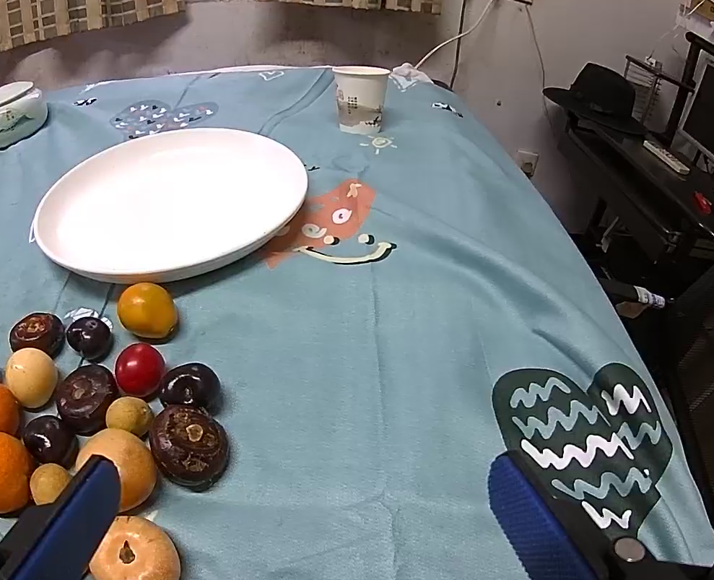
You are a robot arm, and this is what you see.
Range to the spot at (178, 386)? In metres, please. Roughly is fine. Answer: Its depth is about 0.23 metres.
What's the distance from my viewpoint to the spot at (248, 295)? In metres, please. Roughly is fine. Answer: Its depth is about 0.31 metres.
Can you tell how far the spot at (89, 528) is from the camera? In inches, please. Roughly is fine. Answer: Close to 3 inches.
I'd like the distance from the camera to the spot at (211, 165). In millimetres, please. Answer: It's 440 millimetres away.
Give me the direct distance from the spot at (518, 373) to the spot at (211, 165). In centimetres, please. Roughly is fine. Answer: About 36 centimetres.
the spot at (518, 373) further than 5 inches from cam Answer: Yes.
